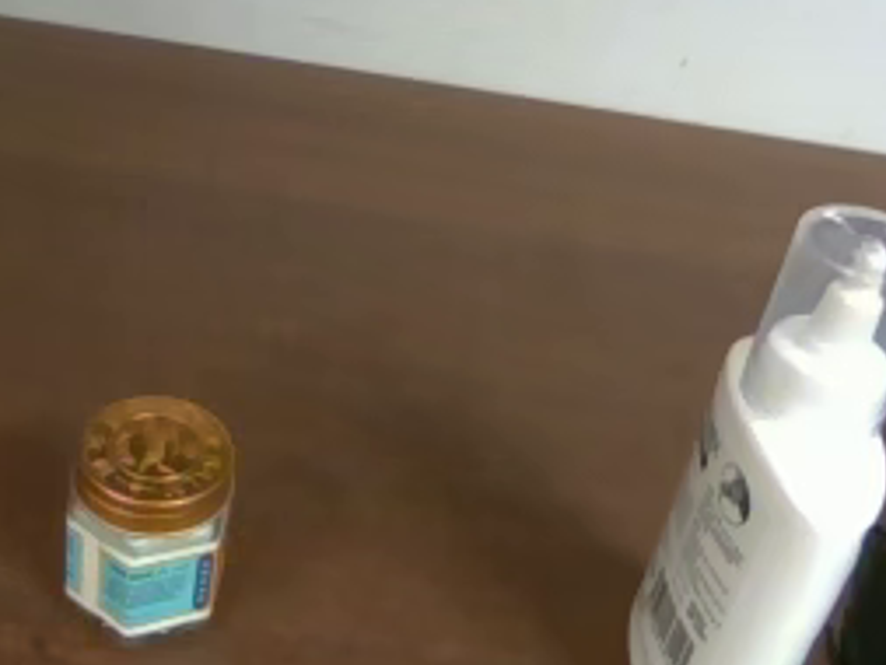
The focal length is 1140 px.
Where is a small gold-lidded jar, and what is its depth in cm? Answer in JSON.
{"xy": [155, 467], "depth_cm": 27.7}
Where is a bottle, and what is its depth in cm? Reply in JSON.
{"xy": [779, 502], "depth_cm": 23.1}
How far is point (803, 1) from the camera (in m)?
0.594
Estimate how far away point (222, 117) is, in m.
0.570
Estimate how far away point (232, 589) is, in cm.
31.1
